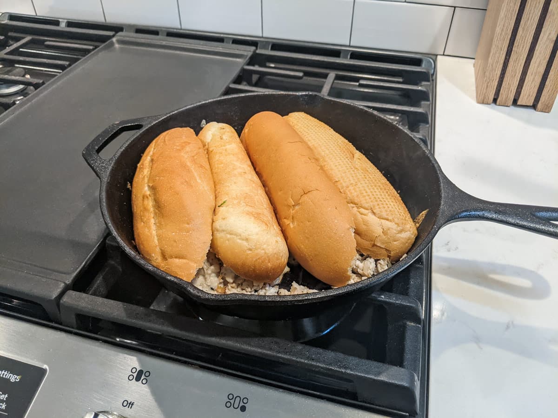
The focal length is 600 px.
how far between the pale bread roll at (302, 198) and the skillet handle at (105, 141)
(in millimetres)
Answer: 179
